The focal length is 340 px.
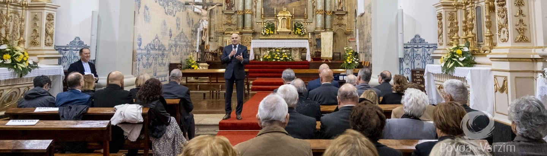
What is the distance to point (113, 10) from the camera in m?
7.34

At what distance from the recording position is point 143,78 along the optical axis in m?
4.25

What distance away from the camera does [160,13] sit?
391 inches

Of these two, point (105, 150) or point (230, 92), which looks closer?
point (105, 150)

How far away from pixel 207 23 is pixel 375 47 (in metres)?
6.65

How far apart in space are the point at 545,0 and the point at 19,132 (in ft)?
20.5

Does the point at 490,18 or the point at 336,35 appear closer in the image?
the point at 490,18

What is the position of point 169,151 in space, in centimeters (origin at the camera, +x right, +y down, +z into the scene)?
(-111, 79, 367)

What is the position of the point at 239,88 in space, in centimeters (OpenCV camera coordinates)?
(-52, 15, 514)

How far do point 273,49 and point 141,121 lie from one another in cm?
1011

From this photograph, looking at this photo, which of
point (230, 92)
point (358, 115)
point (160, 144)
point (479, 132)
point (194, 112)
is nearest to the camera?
point (358, 115)

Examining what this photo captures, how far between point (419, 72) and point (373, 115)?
590 centimetres

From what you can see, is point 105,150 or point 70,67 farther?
point 70,67

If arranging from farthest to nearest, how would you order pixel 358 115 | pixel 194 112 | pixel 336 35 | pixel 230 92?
pixel 336 35, pixel 194 112, pixel 230 92, pixel 358 115

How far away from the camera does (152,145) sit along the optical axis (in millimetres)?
3605

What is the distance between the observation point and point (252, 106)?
653 centimetres

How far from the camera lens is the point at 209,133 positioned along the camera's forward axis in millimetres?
5410

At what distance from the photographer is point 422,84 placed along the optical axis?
728cm

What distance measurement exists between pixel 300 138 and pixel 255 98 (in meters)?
5.04

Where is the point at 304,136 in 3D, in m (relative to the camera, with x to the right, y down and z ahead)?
(0.25, 0.46, 2.71)

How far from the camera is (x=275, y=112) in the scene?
2160 millimetres

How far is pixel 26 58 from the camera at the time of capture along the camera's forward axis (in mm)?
5746

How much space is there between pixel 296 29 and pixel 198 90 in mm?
6367
